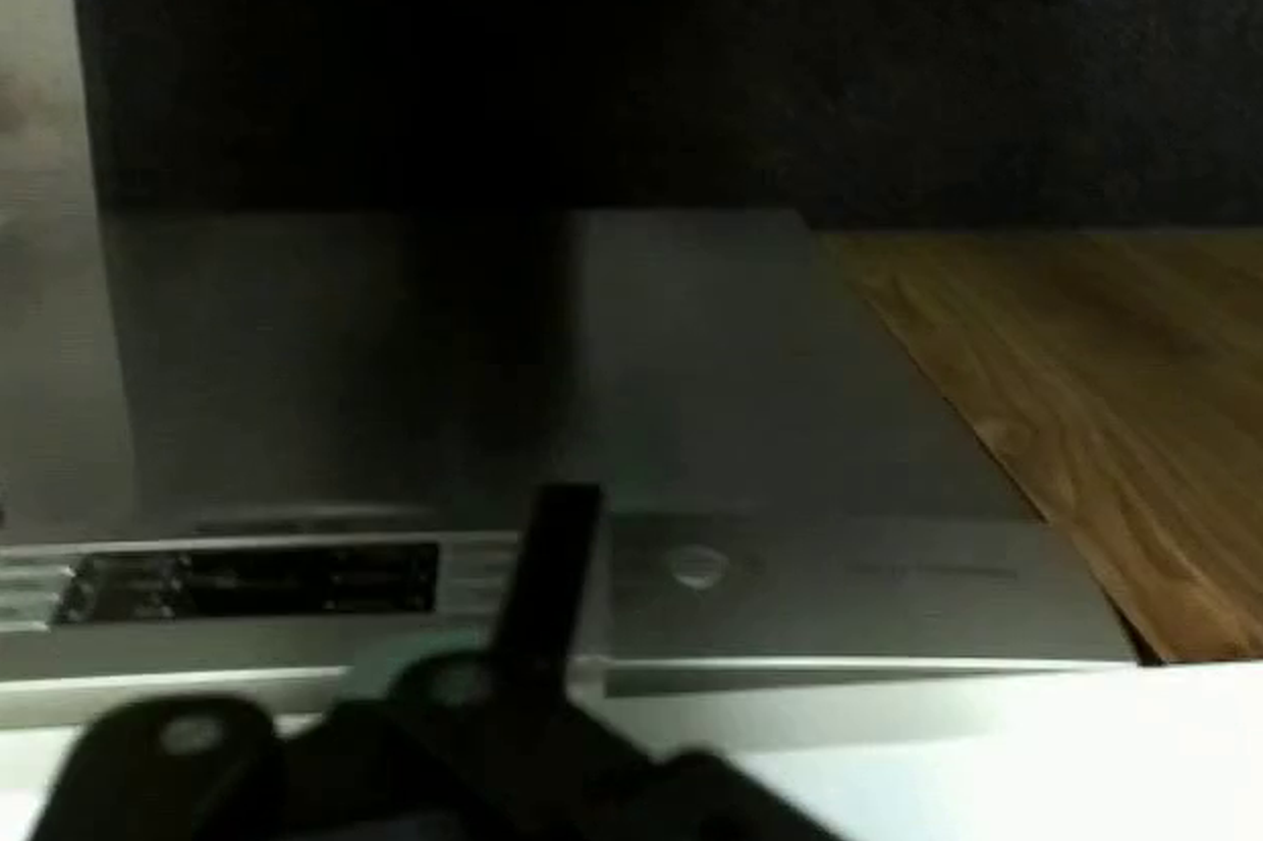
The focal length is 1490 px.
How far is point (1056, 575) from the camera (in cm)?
53.6
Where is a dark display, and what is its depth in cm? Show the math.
Location: (355, 577)
Endpoints: (69, 589), (435, 576)
Size in the image = √((435 - 69)² + (589 - 576)²) = 366 px
Real size ≈ 12.0 cm
Distance from the camera = focal length · real size / size in the image = 1490 · 12.0 / 366 = 48.9 cm
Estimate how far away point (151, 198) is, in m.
1.107
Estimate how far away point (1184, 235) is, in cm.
115.0
